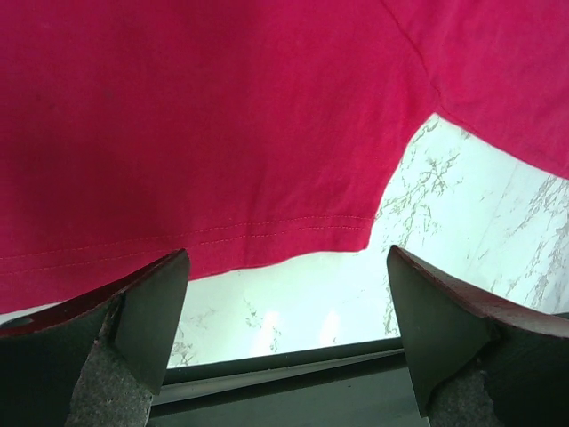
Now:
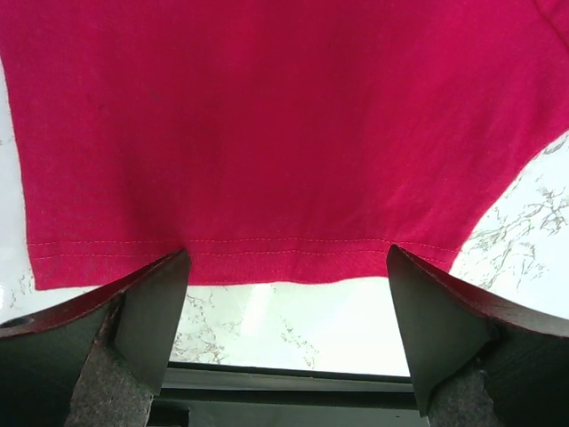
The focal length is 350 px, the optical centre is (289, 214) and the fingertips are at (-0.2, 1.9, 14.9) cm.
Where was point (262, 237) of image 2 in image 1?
[216, 227]
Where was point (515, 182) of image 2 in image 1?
[407, 156]
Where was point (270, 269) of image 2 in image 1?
[225, 257]
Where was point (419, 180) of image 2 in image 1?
[337, 160]
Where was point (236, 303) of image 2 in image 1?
[202, 293]
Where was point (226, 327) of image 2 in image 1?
[194, 322]
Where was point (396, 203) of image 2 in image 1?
[323, 182]
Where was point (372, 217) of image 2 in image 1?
[306, 196]
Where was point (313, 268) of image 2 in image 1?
[263, 250]
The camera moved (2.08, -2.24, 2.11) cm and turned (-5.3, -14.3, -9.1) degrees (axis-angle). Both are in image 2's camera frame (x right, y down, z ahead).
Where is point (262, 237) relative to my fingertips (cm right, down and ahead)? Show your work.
In image 1: (216, 227)
Lens distortion: small
Without the rotation = (216, 227) rotated by (5.3, 14.3, 9.1) degrees = (305, 190)
Disparity in y = 190 - 237 = -47 px
Pixels from centre = 190 - 214 = -24 px
Depth = (focal length * move down - pixels from centre * move ahead) / disparity = (350 * (-2.24) - (-24) * 2.11) / (-47) = (-784 - (-50.64)) / (-47) = -733.36 / (-47) = 15.6 cm
Right of the camera = (x - centre x) * depth / focal length = (262 - 289) * 15.6 / 350 = -1.2 cm
Down from the camera = (y - centre y) * depth / focal length = (237 - 214) * 15.6 / 350 = 1.0 cm
From the fingertips = (right, down, depth) - fingertips = (-1.2, 1.0, 15.6) - (-0.2, 1.9, 14.9) = (-1.0, -0.9, 0.7) cm
Between the fingers? maybe
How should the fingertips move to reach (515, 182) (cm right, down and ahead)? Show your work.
In image 1: (407, 156)
Lens distortion: small
Without the rotation = (407, 156) rotated by (5.3, 14.3, 9.1) degrees = (531, 142)
Disparity in y = 142 - 182 = -40 px
Pixels from centre = 142 - 214 = -72 px
Depth = (focal length * move down - pixels from centre * move ahead) / disparity = (350 * (-2.24) - (-72) * 2.11) / (-40) = (-784 - (-151.92)) / (-40) = -632.08 / (-40) = 15.8 cm
Right of the camera = (x - centre x) * depth / focal length = (515 - 289) * 15.8 / 350 = 10.2 cm
Down from the camera = (y - centre y) * depth / focal length = (182 - 214) * 15.8 / 350 = -1.4 cm
From the fingertips = (right, down, depth) - fingertips = (10.2, -1.4, 15.8) - (-0.2, 1.9, 14.9) = (10.4, -3.3, 0.9) cm
Between the fingers? no
